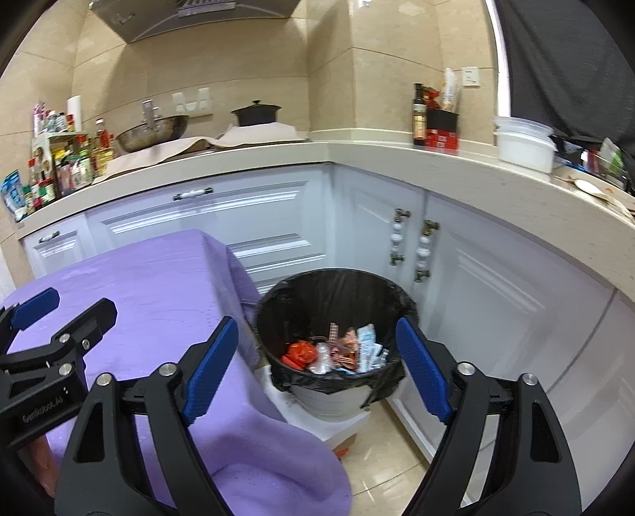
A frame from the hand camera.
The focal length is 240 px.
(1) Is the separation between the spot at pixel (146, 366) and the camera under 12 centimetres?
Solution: no
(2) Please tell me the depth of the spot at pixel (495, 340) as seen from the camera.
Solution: 27.8 centimetres
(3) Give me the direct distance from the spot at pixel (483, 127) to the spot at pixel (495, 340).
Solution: 80.9 centimetres
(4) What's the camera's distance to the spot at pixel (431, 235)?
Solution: 39.6 centimetres
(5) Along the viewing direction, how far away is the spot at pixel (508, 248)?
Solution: 24.8 centimetres
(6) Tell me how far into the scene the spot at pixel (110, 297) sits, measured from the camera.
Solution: 29.4 centimetres
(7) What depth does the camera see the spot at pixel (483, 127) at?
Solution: 67.1 centimetres
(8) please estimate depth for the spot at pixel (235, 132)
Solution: 73.9 centimetres
